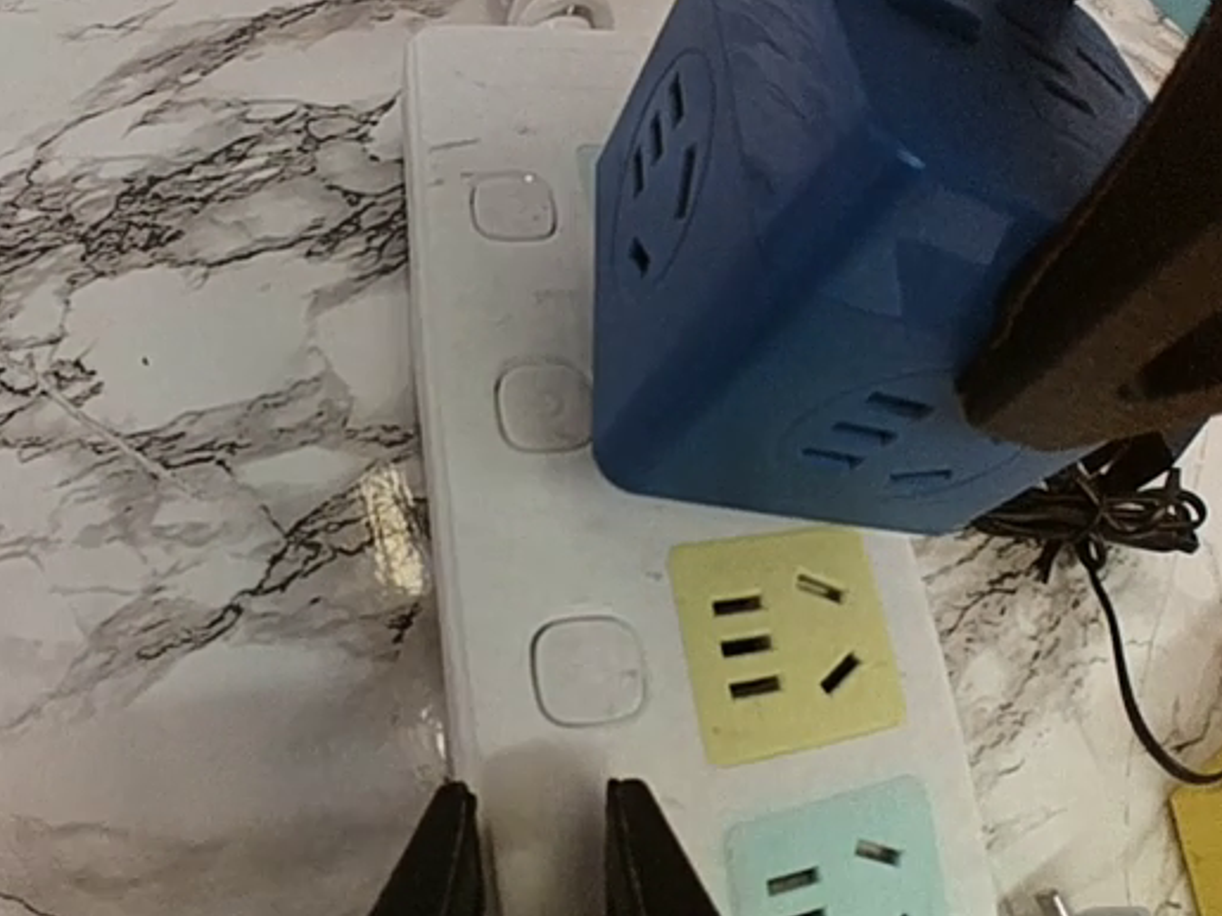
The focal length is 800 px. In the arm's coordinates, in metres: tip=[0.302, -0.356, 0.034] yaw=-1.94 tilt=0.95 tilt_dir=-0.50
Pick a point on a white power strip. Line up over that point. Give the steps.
White power strip: pixel (570, 698)
Going straight down, the gripper lands at: (549, 817)
Offset right in the picture ≈ 0.002 m
Offset up in the picture ≈ 0.016 m
Picture right, in the arm's axes = (cos(yaw), sin(yaw)) = (cos(-1.94), sin(-1.94)) = (-0.361, -0.933)
Picture up, in the arm's axes = (-sin(yaw), cos(yaw)) = (0.933, -0.361)
Move = offset right × picture right + offset up × picture up = 0.002 × (-0.361, -0.933) + 0.016 × (0.933, -0.361) = (0.014, -0.008) m
Goal = tip + move = (0.302, -0.356) + (0.014, -0.008) = (0.316, -0.364) m
Length of the move = √(0.014² + (-0.008)²) = 0.016 m
Lined up already (within 0.02 m)? 0.016 < 0.02, so yes
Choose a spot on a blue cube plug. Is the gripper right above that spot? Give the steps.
Blue cube plug: pixel (755, 255)
Going straight down, the gripper lands at: (549, 817)
Offset right in the picture ≈ 0.013 m
Offset up in the picture ≈ 0.052 m
Picture right, in the arm's axes = (cos(yaw), sin(yaw)) = (cos(-1.94), sin(-1.94)) = (-0.361, -0.933)
Picture up, in the arm's axes = (-sin(yaw), cos(yaw)) = (0.933, -0.361)
Move = offset right × picture right + offset up × picture up = 0.013 × (-0.361, -0.933) + 0.052 × (0.933, -0.361) = (0.044, -0.031) m
Goal = tip + move = (0.302, -0.356) + (0.044, -0.031) = (0.346, -0.387) m
Length of the move = √(0.044² + (-0.031)²) = 0.054 m
Lined up (within 0.02 m)? 0.054 ≥ 0.02, so no
